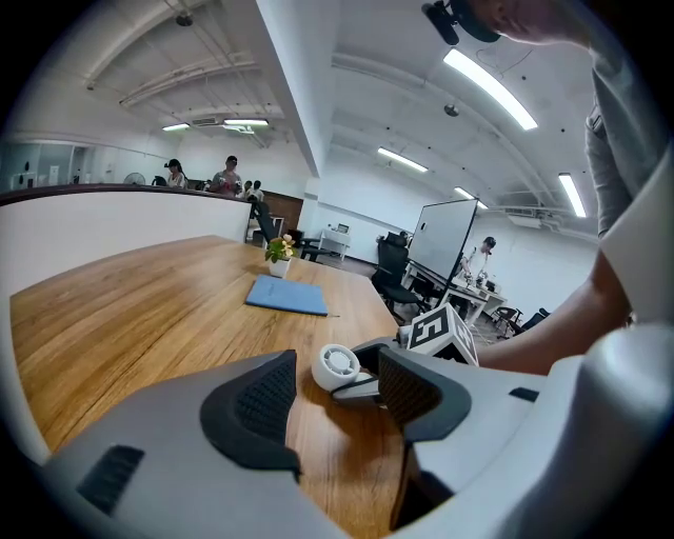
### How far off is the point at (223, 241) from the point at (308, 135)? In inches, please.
87.4

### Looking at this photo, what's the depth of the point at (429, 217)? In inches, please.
81.5

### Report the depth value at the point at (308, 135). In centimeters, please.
194.6

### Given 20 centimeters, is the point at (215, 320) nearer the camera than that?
no

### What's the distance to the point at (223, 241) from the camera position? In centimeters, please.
77.6

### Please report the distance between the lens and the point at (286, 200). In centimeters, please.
454.8

